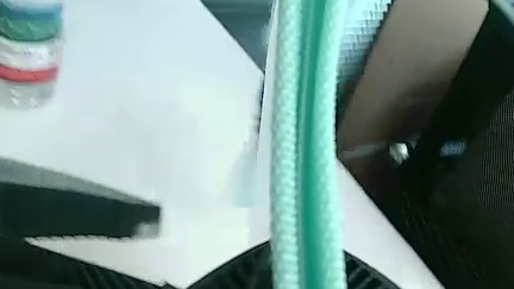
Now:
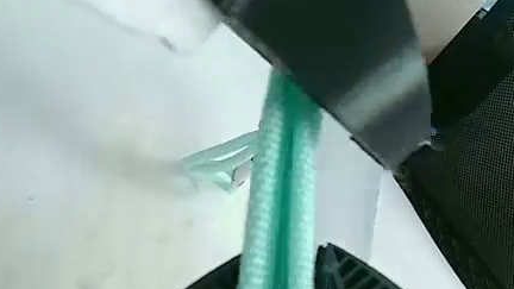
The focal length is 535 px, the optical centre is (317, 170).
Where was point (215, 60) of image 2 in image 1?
[212, 166]
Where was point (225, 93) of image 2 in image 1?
[223, 194]
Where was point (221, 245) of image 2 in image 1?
out of view
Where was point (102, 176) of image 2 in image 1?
out of view
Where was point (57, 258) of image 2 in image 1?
out of view
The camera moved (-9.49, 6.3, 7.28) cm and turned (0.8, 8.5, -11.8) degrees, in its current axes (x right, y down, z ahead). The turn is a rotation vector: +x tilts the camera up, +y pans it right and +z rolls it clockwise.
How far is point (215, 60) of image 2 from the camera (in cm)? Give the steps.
Same point in image 1: (212, 166)
Lens distortion: small
Without the rotation = (212, 166) rotated by (-0.8, -8.5, 11.8) degrees = (130, 143)
Disparity in x = 130 - 215 = -85 px
Pixels from centre = 130 - 317 = -187 px
Depth = (focal length * move right - pixels from centre * move ahead) / disparity = (535 * (-9.49) - (-187) * 7.28) / (-85) = (-5077.15 - (-1361.36)) / (-85) = -3715.79 / (-85) = 43.7 cm
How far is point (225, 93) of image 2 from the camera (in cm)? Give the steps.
Same point in image 1: (223, 194)
Lens distortion: small
Without the rotation = (223, 194) rotated by (-0.8, -8.5, 11.8) degrees = (135, 174)
Disparity in x = 135 - 225 = -90 px
Pixels from centre = 135 - 317 = -182 px
Depth = (focal length * move right - pixels from centre * move ahead) / disparity = (535 * (-9.49) - (-182) * 7.28) / (-90) = (-5077.15 - (-1324.96)) / (-90) = -3752.19 / (-90) = 41.7 cm
